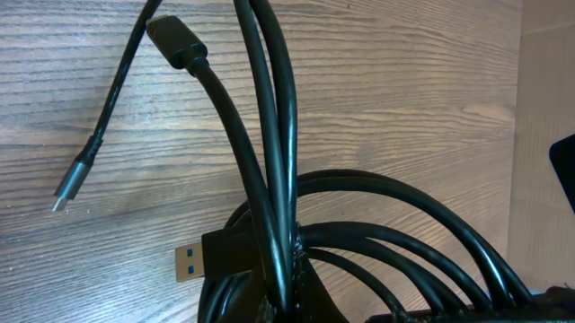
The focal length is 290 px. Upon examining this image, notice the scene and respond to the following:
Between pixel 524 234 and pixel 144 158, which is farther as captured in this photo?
pixel 524 234

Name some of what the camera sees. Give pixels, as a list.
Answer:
- USB plug [193,263]

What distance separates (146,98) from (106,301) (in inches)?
6.65

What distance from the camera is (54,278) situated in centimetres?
21.3

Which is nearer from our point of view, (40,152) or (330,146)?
(40,152)

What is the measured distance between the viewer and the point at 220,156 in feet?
0.912

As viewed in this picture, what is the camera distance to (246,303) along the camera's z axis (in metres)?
0.060

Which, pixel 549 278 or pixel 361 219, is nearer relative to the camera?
pixel 361 219

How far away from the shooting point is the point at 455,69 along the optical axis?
50.6 cm

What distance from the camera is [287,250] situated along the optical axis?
66 mm

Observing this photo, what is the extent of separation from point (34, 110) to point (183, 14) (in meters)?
0.133

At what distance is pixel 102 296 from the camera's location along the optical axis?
23.2cm

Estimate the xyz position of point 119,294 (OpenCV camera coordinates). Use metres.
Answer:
(-0.140, 0.110, 0.239)

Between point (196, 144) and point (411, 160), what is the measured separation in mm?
334

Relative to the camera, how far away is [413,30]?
0.430 m

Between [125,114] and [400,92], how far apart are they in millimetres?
356

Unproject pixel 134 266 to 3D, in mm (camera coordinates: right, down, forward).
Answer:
(-130, 88, 244)

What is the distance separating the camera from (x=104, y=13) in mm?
216
